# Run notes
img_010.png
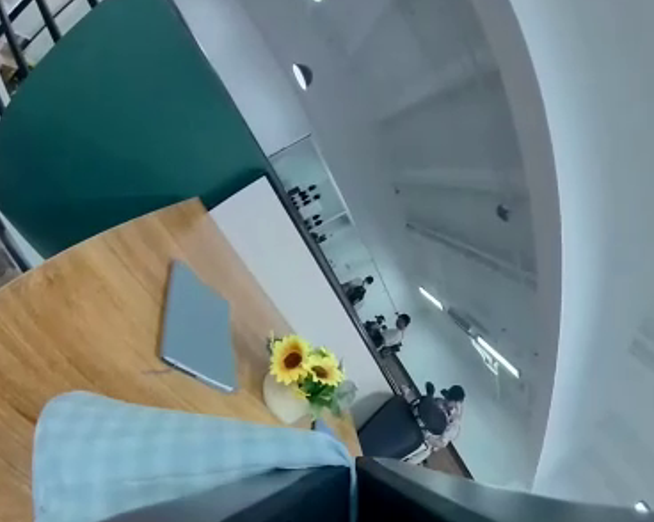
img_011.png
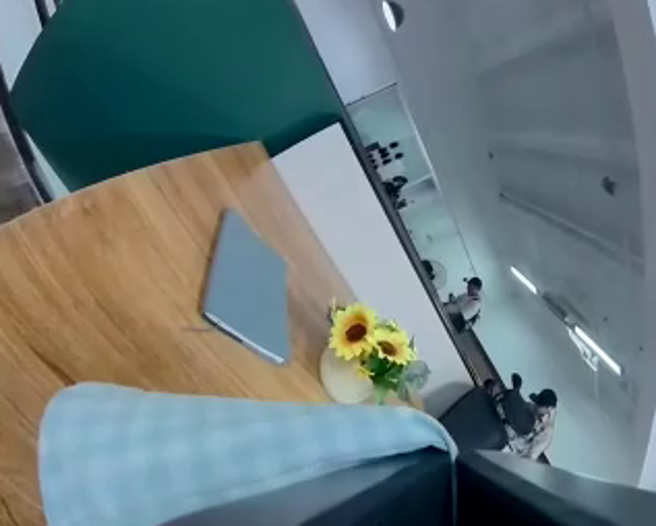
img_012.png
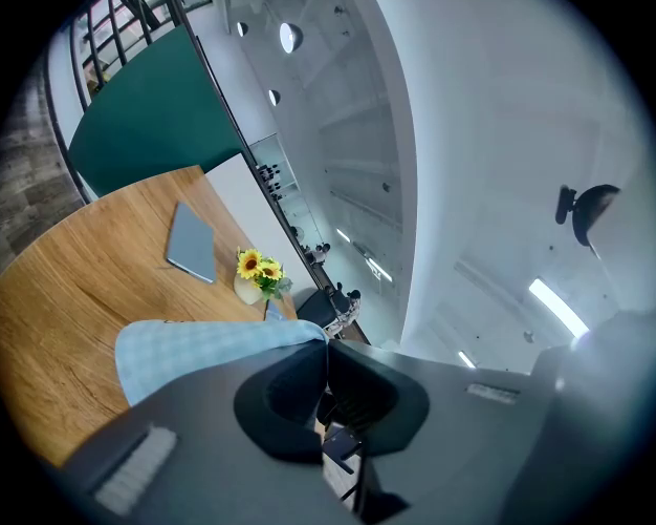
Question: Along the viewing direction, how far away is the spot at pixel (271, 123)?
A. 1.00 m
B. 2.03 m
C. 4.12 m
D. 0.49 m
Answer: C

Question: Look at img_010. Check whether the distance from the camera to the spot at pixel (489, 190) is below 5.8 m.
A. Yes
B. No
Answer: A

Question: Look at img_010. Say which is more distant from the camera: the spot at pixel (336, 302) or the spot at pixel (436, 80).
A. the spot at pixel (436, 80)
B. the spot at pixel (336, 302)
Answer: A

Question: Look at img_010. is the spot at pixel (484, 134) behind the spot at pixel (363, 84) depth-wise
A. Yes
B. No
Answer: B

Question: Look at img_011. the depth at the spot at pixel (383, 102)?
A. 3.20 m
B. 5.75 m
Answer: B

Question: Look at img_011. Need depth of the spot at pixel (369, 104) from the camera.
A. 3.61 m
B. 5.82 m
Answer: B

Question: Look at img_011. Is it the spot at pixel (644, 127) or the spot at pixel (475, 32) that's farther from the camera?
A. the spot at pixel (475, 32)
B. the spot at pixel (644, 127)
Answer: A

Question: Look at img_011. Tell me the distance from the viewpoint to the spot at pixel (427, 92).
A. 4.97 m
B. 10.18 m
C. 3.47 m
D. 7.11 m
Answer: A

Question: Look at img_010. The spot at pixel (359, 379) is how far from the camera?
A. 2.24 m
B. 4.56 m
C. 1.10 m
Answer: C

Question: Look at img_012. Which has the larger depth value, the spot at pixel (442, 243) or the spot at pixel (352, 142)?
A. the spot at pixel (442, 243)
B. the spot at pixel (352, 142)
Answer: B

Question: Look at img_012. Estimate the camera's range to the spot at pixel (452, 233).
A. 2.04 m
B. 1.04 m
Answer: A

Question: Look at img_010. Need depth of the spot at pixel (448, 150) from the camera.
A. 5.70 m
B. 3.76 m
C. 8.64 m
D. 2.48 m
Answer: B

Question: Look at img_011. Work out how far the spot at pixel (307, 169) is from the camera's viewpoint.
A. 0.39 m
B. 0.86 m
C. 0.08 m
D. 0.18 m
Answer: B

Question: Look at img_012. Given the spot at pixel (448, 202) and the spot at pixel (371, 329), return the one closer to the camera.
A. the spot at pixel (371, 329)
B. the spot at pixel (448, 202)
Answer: B

